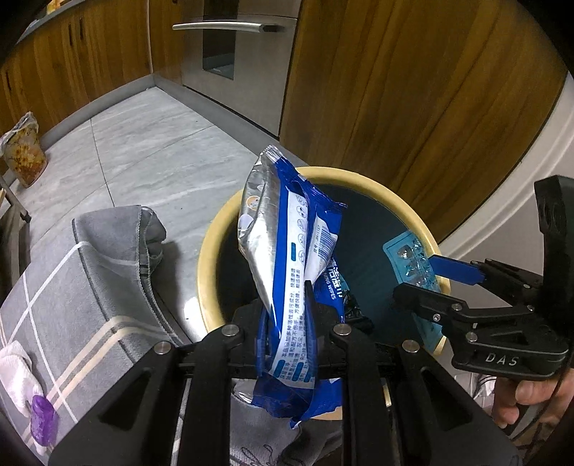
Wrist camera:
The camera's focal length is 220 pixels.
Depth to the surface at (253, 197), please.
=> ~12.2 cm
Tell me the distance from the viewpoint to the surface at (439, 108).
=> ~22.2 cm
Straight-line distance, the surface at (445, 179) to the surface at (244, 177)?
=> ~49.4 cm
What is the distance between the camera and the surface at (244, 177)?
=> ~59.6 cm
